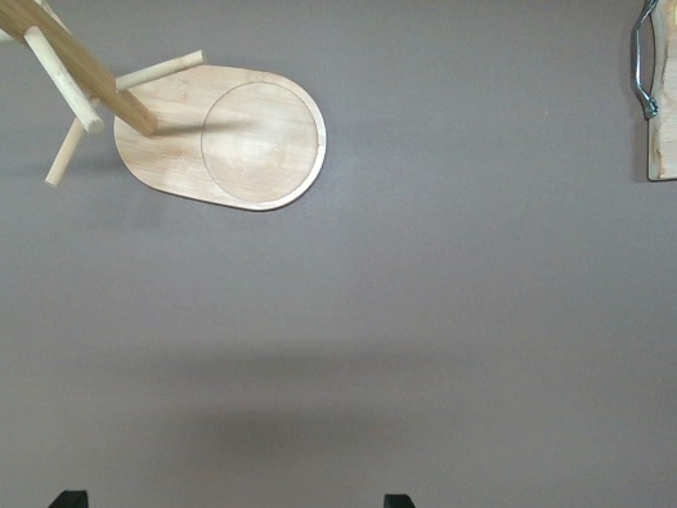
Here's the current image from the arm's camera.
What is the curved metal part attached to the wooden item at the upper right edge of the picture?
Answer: A metal handle
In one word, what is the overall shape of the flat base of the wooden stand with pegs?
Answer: Oval
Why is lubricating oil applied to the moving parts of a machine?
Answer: It reduces friction and wear between the parts.
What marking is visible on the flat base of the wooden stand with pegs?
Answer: A circular outline is cut into the surface of the base.
how far ahead along the gripper direction is the rack at pixel column 228, row 134
(Unit: millimeters) No need to be exact.
Answer: Approx. 364 mm
What left-right shift would put the TCP in line with the rack at pixel column 228, row 134 (millimeters)? No need to be exact.
Answer: 32 mm left
